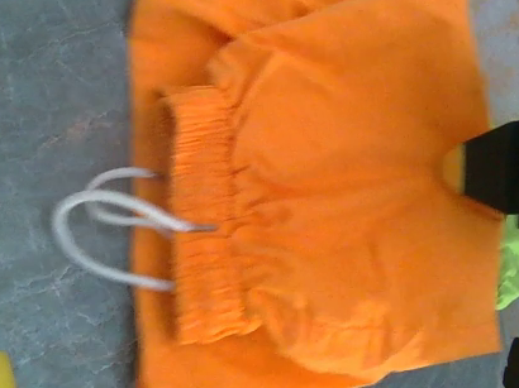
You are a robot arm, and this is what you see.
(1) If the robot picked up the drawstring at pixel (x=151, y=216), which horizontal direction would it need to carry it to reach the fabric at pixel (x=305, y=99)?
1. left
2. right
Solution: 2
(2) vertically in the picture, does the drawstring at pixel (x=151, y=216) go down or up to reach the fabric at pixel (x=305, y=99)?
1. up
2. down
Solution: 1
